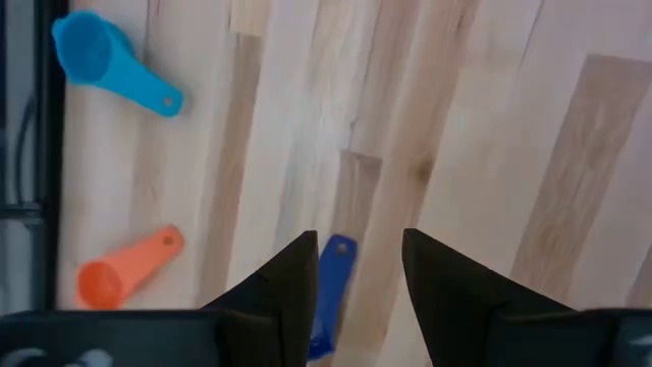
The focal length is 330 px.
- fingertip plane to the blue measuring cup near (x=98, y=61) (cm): 25.1
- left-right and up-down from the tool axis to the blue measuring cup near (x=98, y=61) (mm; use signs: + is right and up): -241, 62
